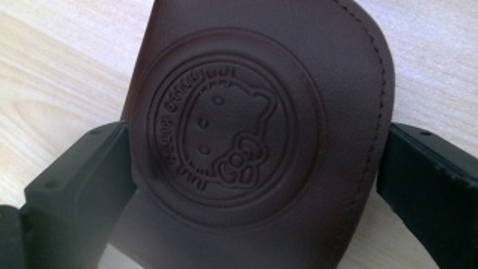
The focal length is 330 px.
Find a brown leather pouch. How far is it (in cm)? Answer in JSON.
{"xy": [257, 110], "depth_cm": 10.1}
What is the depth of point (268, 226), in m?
0.100
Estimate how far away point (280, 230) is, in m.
0.099
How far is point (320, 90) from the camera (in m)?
0.096
